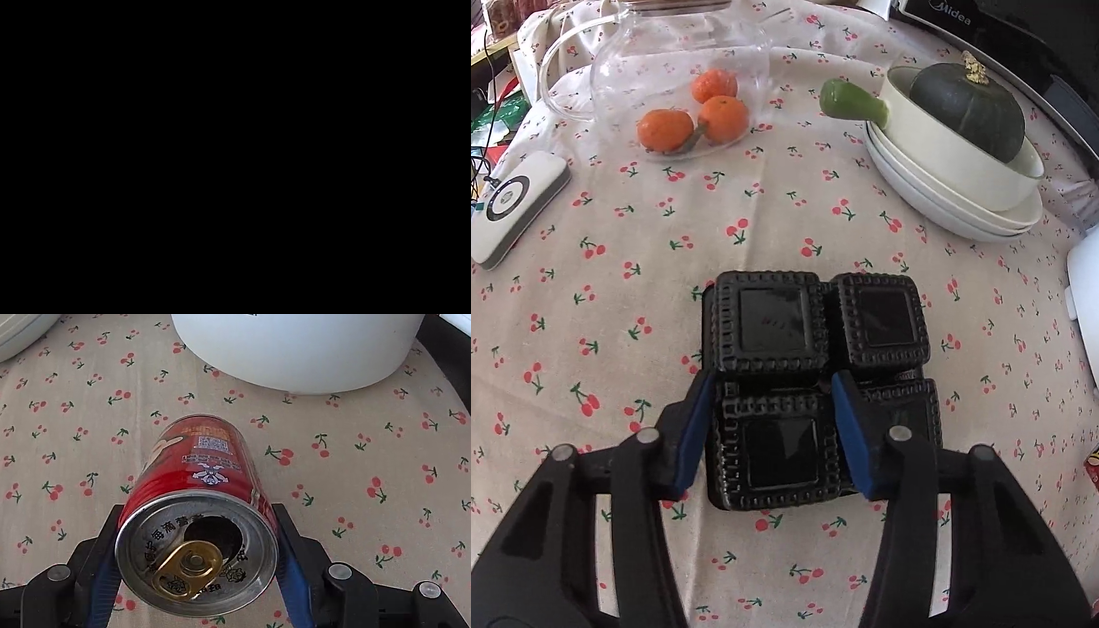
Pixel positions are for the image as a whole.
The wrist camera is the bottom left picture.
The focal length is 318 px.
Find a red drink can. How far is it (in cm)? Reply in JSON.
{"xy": [198, 461], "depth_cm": 10.0}
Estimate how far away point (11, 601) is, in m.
0.065
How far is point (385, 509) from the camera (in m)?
0.162
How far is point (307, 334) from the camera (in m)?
0.162
